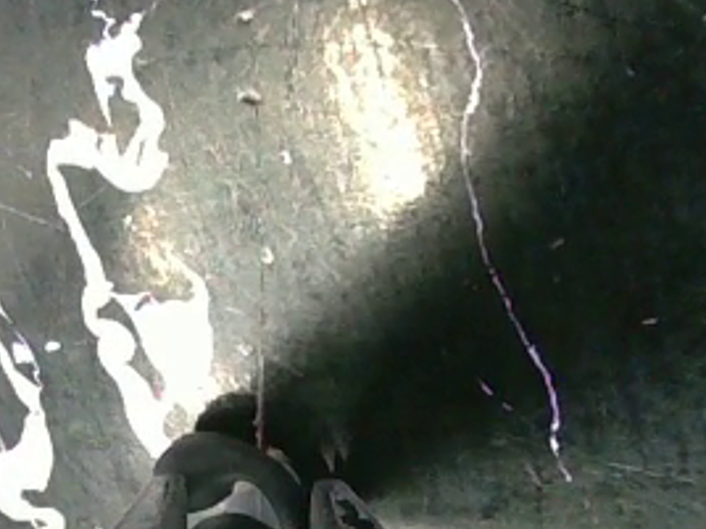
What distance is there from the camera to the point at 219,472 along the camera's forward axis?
0.15m

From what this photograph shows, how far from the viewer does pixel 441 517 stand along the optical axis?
0.476ft

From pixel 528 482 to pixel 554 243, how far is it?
1.35 inches

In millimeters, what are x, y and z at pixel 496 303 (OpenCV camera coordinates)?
(17, 5, 130)

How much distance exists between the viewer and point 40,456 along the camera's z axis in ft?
0.56

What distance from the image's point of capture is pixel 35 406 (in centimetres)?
16.7

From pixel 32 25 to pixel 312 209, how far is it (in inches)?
1.78

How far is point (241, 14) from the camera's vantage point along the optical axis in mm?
127

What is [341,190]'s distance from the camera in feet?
0.43

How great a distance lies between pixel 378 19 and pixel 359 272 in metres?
0.03

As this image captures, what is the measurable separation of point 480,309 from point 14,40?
72mm

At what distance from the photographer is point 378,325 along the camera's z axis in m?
0.14

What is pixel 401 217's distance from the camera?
0.425 feet

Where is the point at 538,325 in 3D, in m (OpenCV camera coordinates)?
(0.022, 0.008, 0.129)

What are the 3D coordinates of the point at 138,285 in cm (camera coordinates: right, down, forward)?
(-3.1, 0.3, 14.9)

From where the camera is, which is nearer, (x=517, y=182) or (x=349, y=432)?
(x=517, y=182)

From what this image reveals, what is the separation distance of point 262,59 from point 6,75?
4.0cm

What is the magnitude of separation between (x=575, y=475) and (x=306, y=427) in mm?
38

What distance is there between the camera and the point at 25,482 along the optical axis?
0.17 meters

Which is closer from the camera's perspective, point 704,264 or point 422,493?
point 704,264

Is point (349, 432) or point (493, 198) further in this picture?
point (349, 432)
